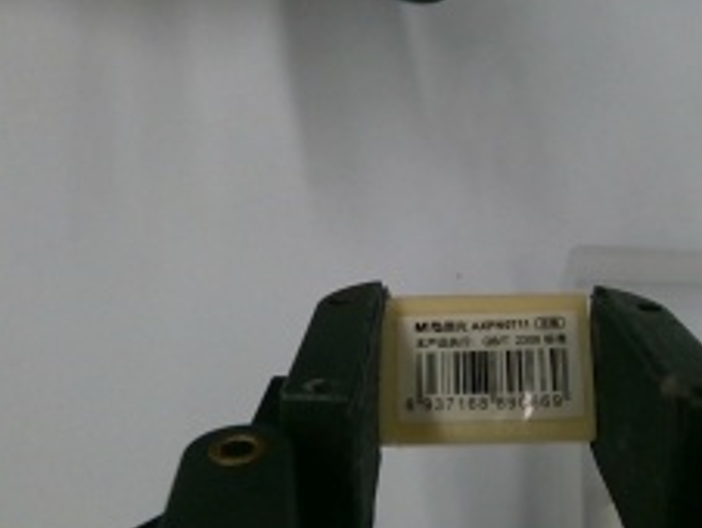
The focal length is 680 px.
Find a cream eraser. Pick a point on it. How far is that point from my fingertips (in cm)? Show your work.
Where the fingertips would meet: pixel (471, 328), depth ≈ 11.2 cm
Cream eraser: pixel (486, 383), depth ≈ 8.8 cm
Ahead = object depth - fingertip depth = 8.8 - 11.2 = -2.4 cm
Right of the fingertips ≈ 0.0 cm
Down from the fingertips ≈ 0.6 cm
Straight-line distance = sqrt(ahead^2 + right^2 + down^2) = sqrt((-2.4)^2 + 0.0^2 + 0.6^2) = 2.5 cm
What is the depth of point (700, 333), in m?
0.183
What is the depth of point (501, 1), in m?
0.226
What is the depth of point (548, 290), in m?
0.189
